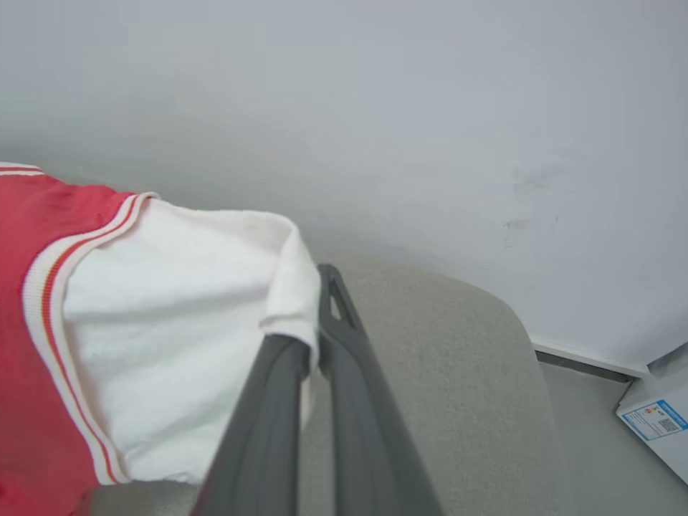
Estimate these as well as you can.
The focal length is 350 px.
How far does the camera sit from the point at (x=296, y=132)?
approximately 22.5in
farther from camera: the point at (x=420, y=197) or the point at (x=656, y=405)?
the point at (x=656, y=405)
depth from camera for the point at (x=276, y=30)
approximately 18.6in
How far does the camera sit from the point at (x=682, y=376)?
approximately 32.5in
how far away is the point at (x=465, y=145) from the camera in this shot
approximately 22.1in
